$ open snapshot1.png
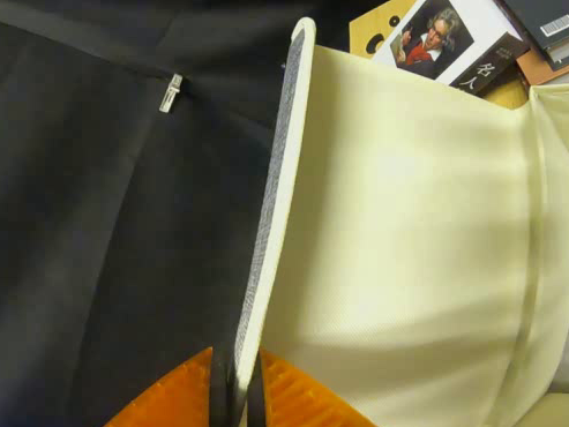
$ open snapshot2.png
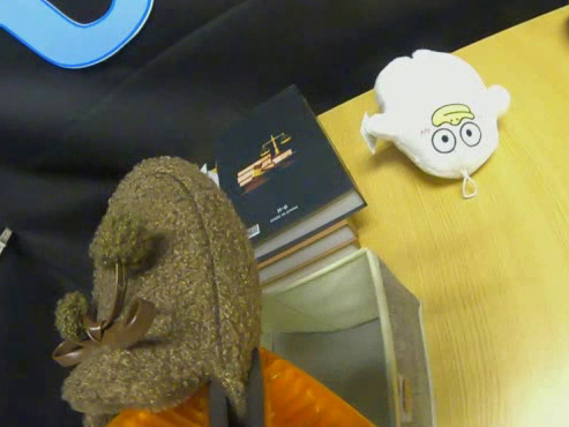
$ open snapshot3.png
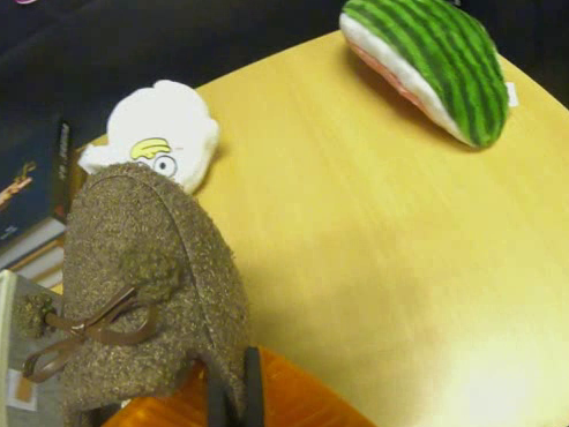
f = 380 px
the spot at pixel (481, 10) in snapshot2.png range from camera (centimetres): 62
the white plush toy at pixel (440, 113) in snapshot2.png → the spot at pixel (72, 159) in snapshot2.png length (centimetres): 77
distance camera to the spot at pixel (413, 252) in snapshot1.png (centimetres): 19
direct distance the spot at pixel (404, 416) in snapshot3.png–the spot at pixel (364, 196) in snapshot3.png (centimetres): 26
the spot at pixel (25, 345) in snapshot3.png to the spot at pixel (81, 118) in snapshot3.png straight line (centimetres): 64
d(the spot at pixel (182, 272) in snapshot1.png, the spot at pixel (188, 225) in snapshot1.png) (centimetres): 13
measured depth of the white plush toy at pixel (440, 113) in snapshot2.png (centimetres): 41
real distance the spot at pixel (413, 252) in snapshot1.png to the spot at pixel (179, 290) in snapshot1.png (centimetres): 72
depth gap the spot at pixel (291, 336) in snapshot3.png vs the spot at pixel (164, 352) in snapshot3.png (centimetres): 24
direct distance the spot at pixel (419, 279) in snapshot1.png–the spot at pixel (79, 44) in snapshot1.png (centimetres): 89
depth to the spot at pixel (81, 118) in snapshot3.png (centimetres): 72
